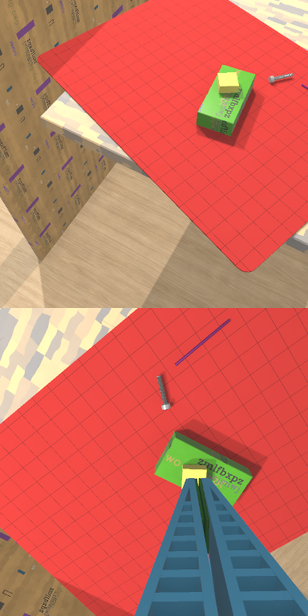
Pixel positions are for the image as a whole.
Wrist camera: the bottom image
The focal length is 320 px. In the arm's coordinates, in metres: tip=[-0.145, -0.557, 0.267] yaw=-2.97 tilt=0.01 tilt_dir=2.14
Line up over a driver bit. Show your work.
Driver bit: at (202, 342)
Where the gripper would land: (181, 394)
Gap right in the picture ≈ 0.026 m
Gap up in the picture ≈ 0.063 m
Picture right, in the arm's axes = (cos(yaw), sin(yaw)) = (cos(-2.97), sin(-2.97)) = (-0.985, -0.171)
Picture up, in the arm's axes = (-sin(yaw), cos(yaw)) = (0.171, -0.985)
Move = gap right × picture right + gap up × picture up = 0.026 × (-0.985, -0.171) + 0.063 × (0.171, -0.985) = (-0.015, -0.067) m
Goal = tip + move = (-0.145, -0.557) + (-0.015, -0.067) = (-0.160, -0.624) m
Distance to move = √((-0.015)² + (-0.067)²) = 0.069 m
Lined up already (within 0.02 m)? 0.069 ≥ 0.02, so no
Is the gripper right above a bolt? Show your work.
Bolt: at (163, 394)
Where the gripper would land: (181, 394)
Gap right in the picture ≈ -0.024 m
Gap up in the picture ≈ 0.003 m
Picture right, in the arm's axes = (cos(yaw), sin(yaw)) = (cos(-2.97), sin(-2.97)) = (-0.985, -0.171)
Picture up, in the arm's axes = (-sin(yaw), cos(yaw)) = (0.171, -0.985)
Move = gap right × picture right + gap up × picture up = -0.024 × (-0.985, -0.171) + 0.003 × (0.171, -0.985) = (0.024, 0.001) m
Goal = tip + move = (-0.145, -0.557) + (0.024, 0.001) = (-0.121, -0.556) m
Distance to move = √(0.024² + 0.001²) = 0.024 m
Lined up (within 0.02 m)? 0.024 ≥ 0.02, so no
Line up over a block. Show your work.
Block: at (193, 472)
Where the gripper would land: (181, 394)
Gap right in the picture ≈ 0.013 m
Gap up in the picture ≈ -0.090 m
Picture right, in the arm's axes = (cos(yaw), sin(yaw)) = (cos(-2.97), sin(-2.97)) = (-0.985, -0.171)
Picture up, in the arm's axes = (-sin(yaw), cos(yaw)) = (0.171, -0.985)
Move = gap right × picture right + gap up × picture up = 0.013 × (-0.985, -0.171) + (-0.090) × (0.171, -0.985) = (-0.028, 0.086) m
Goal = tip + move = (-0.145, -0.557) + (-0.028, 0.086) = (-0.173, -0.471) m
Distance to move = √((-0.028)² + 0.086²) = 0.090 m
Lined up already (within 0.02 m)? 0.090 ≥ 0.02, so no
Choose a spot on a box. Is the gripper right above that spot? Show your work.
Box: at (201, 455)
Where the gripper would land: (181, 394)
Gap right in the picture ≈ 0.024 m
Gap up in the picture ≈ -0.073 m
Picture right, in the arm's axes = (cos(yaw), sin(yaw)) = (cos(-2.97), sin(-2.97)) = (-0.985, -0.171)
Picture up, in the arm's axes = (-sin(yaw), cos(yaw)) = (0.171, -0.985)
Move = gap right × picture right + gap up × picture up = 0.024 × (-0.985, -0.171) + (-0.073) × (0.171, -0.985) = (-0.036, 0.068) m
Goal = tip + move = (-0.145, -0.557) + (-0.036, 0.068) = (-0.181, -0.489) m
Distance to move = √((-0.036)² + 0.068²) = 0.077 m
Lined up (within 0.02 m)? 0.077 ≥ 0.02, so no
